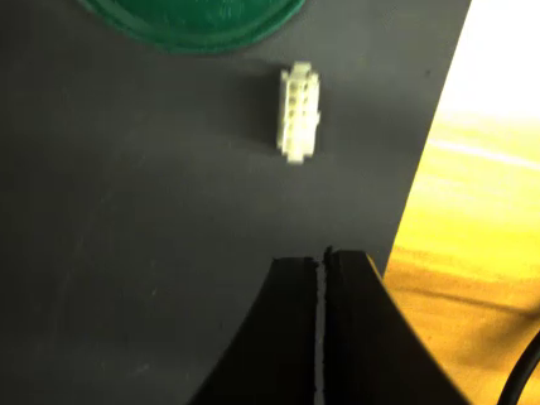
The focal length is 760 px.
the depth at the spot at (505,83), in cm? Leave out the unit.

24.1

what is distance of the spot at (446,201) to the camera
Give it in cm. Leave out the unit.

25.3

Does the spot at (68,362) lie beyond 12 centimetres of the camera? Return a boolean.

true

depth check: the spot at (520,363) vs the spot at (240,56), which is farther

spot at (520,363)

